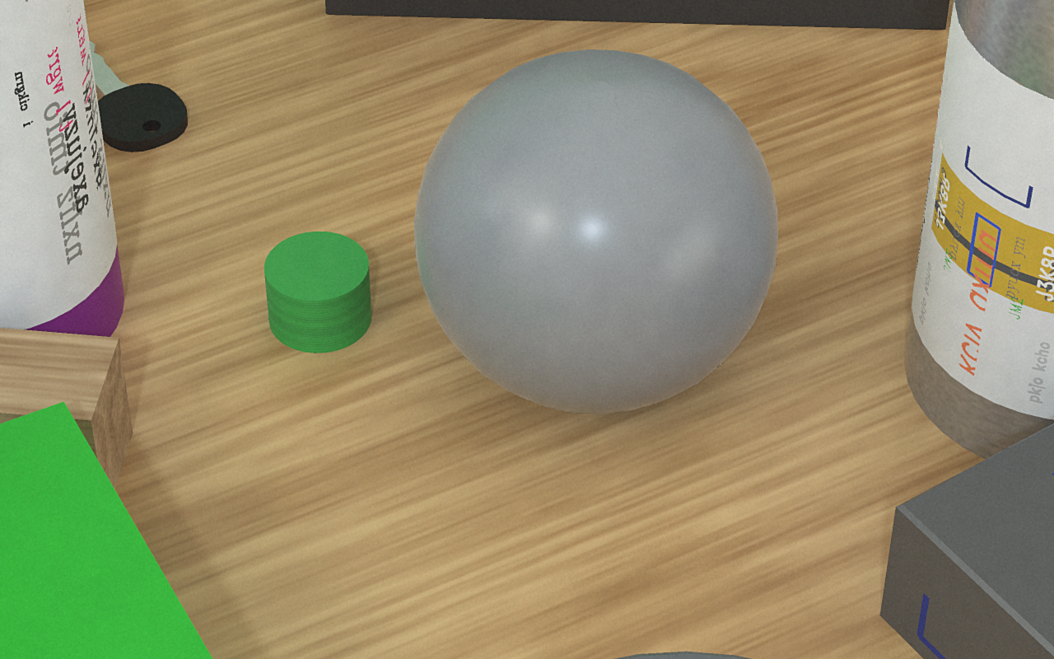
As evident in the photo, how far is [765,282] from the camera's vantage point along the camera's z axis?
474mm

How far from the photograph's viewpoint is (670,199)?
45.2 cm

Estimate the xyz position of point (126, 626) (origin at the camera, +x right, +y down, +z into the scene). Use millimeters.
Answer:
(-64, 48, 414)

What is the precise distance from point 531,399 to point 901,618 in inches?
3.10

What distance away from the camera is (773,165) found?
55.2 cm

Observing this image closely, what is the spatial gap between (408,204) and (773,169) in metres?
0.08

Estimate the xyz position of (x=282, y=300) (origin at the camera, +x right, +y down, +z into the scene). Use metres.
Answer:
(-0.047, -0.006, 0.502)

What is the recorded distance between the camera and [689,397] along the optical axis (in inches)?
19.70

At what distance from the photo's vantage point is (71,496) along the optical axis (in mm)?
435

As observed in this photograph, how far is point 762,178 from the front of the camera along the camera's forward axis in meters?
0.47

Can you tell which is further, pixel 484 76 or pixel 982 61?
pixel 484 76

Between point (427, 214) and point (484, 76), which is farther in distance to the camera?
point (484, 76)

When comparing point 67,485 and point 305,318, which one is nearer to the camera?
point 67,485

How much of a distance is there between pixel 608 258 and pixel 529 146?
25mm

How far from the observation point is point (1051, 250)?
44.9 cm

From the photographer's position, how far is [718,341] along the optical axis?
18.41 inches

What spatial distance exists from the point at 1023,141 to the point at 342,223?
15.8 cm
